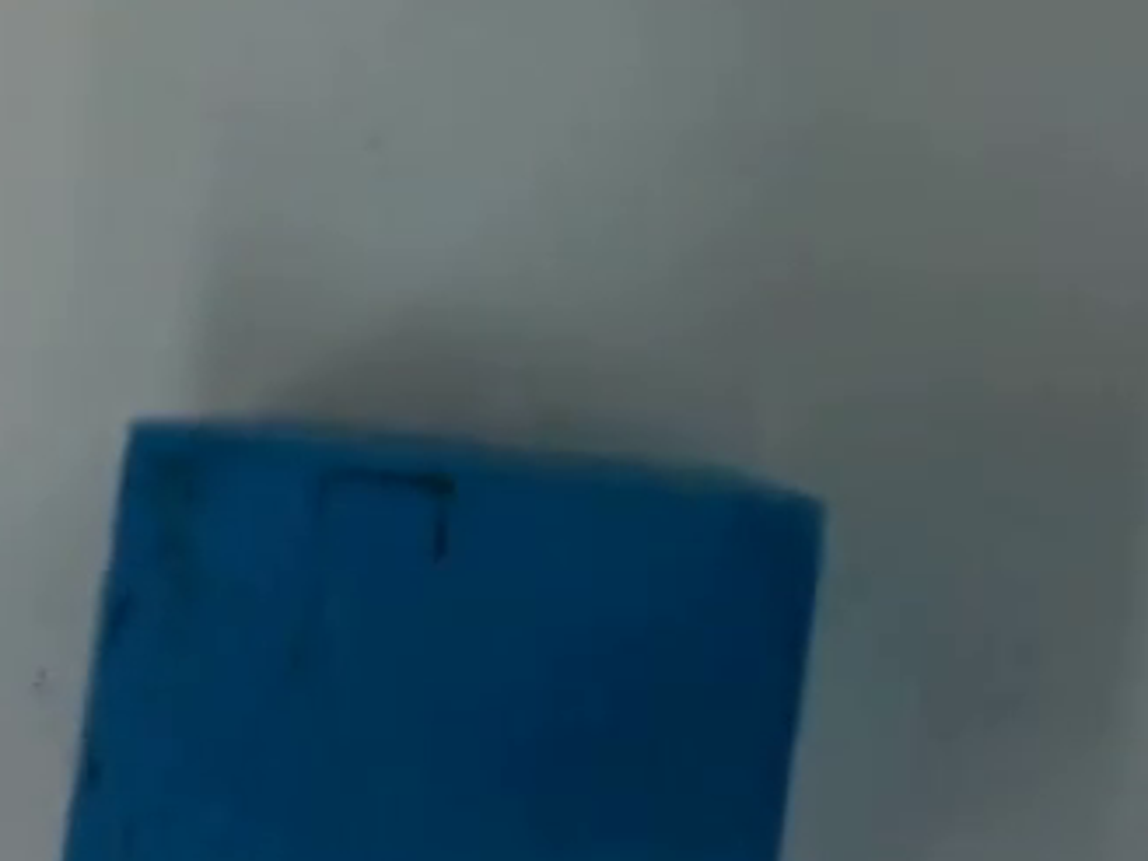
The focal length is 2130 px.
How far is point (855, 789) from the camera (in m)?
0.193
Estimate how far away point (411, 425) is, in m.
0.194
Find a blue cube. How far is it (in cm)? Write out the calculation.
Location: (421, 803)
Edges: (81, 763), (779, 856)
Span in pixels = √((779 - 81)² + (856 - 763)²) = 704 px
True span ≈ 4.6 cm
Depth = focal length × true span / span in pixels = 2130 × 4.6 / 704 = 13.9 cm
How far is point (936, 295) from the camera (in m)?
0.193
